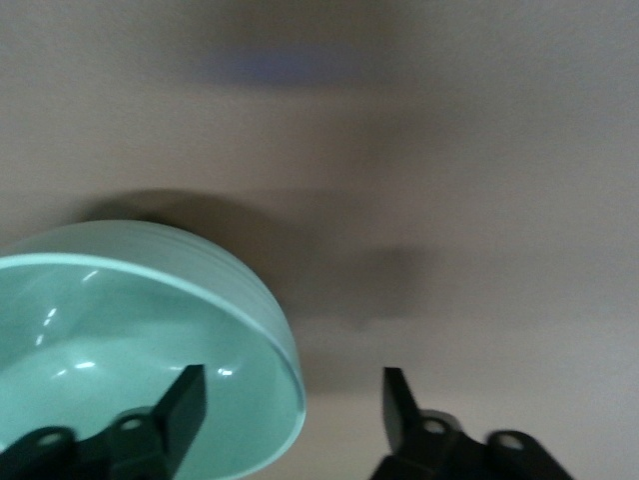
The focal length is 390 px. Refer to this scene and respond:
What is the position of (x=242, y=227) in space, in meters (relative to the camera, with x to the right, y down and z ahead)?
(-0.034, -0.006, 0.165)

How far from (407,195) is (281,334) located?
7.6 cm

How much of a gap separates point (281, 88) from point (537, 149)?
0.099 metres

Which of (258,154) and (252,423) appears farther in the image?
(252,423)

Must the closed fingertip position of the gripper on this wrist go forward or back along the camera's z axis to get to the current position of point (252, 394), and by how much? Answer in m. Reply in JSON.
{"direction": "forward", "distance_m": 0.023}

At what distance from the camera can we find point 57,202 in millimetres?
158

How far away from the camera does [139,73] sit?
0.131 m

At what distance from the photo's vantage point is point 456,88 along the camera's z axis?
13.4cm

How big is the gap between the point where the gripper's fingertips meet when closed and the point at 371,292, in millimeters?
54

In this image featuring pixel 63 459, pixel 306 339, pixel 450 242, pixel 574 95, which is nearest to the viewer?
pixel 63 459

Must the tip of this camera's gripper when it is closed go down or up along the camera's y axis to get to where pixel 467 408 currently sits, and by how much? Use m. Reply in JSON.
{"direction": "down", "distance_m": 0.044}

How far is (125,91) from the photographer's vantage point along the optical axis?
0.134 meters

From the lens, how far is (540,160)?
0.149 meters

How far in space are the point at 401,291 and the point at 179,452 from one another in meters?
0.114

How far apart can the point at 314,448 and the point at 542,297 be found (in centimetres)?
17.9

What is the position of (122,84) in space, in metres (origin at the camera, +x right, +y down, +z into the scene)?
(-0.069, -0.054, 0.133)

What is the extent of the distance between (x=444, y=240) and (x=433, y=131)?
0.050m

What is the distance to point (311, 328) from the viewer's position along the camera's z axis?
0.654 ft

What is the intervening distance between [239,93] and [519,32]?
0.095 m

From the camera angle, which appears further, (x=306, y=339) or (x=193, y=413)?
(x=306, y=339)

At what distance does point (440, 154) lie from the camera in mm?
148

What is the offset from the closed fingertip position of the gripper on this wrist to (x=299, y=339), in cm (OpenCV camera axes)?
(-0.1, -0.8, 4.0)

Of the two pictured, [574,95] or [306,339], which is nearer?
[574,95]

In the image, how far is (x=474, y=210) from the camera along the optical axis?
6.36 inches

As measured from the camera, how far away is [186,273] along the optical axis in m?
0.109

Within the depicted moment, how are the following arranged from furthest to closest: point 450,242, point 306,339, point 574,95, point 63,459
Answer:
1. point 306,339
2. point 450,242
3. point 574,95
4. point 63,459

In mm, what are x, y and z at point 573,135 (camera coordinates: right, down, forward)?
(95, -40, 144)
